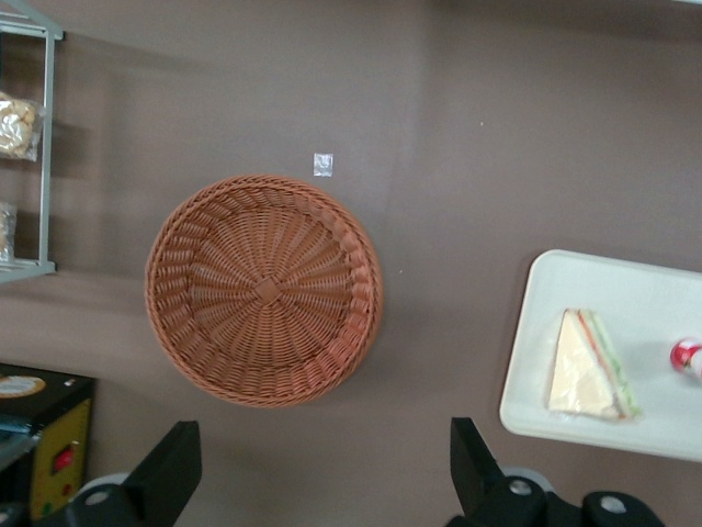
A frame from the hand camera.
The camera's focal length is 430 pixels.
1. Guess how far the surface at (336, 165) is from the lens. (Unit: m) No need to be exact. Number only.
0.57
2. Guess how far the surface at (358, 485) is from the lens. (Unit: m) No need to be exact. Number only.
0.62
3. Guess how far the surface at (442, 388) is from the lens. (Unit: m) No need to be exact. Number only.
0.60
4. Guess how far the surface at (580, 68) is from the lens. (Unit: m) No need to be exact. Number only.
0.56
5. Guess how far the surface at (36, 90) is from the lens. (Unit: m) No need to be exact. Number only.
0.55
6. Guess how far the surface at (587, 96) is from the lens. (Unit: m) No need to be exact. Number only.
0.56
